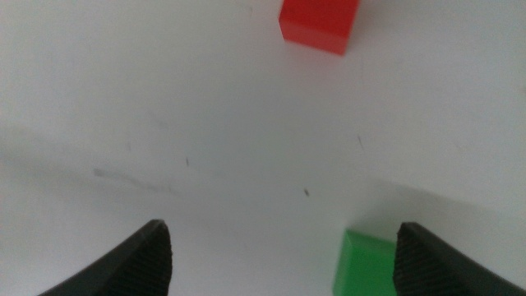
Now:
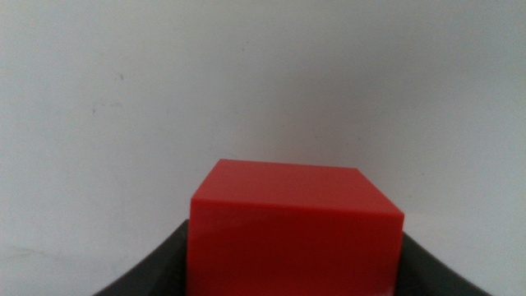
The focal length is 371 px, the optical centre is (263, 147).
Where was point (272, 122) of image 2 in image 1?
[156, 100]
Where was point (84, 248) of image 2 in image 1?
[52, 149]
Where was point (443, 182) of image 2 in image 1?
[233, 146]
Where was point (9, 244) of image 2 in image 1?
[15, 140]
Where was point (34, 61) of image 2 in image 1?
[50, 50]
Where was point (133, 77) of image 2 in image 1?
[95, 67]
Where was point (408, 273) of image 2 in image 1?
on the gripper
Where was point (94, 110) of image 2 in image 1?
[73, 79]
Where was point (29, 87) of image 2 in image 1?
[45, 62]
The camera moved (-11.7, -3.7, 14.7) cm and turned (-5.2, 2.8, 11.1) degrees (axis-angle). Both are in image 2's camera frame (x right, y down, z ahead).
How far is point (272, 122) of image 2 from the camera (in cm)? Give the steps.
Match in image 1: (156, 100)
Lens distortion: small
Without the rotation = (156, 100) rotated by (5.2, -2.8, -11.1) degrees = (124, 89)
Disparity in x = 124 - 272 = -148 px
Pixels from centre = 124 - 263 = -139 px
Depth = (focal length × move right - pixels from centre × move ahead) / disparity = (371 × (-11.7) - (-139) × 14.7) / (-148) = (-4340.7 - (-2043.3)) / (-148) = -2297.4 / (-148) = 15.5 cm
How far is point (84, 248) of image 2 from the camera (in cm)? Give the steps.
Match in image 1: (52, 149)
Lens distortion: small
Without the rotation = (52, 149) rotated by (5.2, -2.8, -11.1) degrees = (29, 159)
Disparity in y = 159 - 248 = -89 px
Pixels from centre = 159 - 147 = 12 px
Depth = (focal length × move down - pixels from centre × move ahead) / disparity = (371 × (-3.7) - 12 × 14.7) / (-89) = (-1372.7 - 176.4) / (-89) = -1549.1 / (-89) = 17.4 cm
